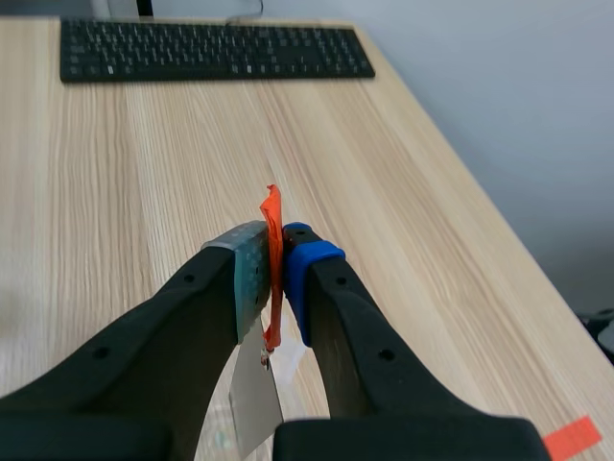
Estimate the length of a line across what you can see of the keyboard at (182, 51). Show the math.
Actual size ≈ 40.8 cm
Endpoints: (60, 51), (364, 51)
Size in the image = 364 - 60 = 304 px
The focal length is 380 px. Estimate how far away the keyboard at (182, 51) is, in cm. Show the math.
Distance from the camera = focal length · actual size / size in the image = 380 · 40.8 / 304 = 51.0 cm
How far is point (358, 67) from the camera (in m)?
0.551
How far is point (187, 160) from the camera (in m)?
0.406
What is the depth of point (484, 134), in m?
0.694
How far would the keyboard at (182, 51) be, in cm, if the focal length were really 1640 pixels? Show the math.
Distance from the camera = focal length · actual size / size in the image = 1640 · 40.8 / 304 = 220.1 cm
